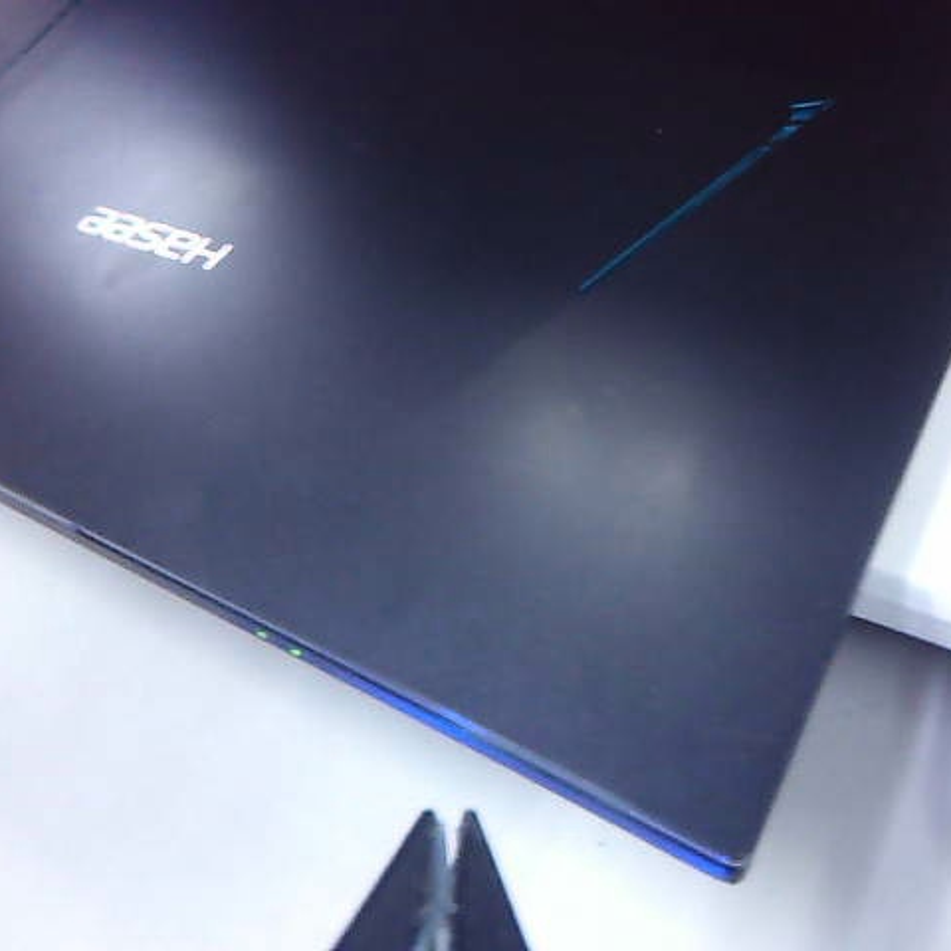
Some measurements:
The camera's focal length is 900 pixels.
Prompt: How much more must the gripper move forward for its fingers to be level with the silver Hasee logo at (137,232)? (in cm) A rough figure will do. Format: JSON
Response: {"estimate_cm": 16}

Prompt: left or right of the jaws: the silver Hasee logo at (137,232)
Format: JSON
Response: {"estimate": "left"}

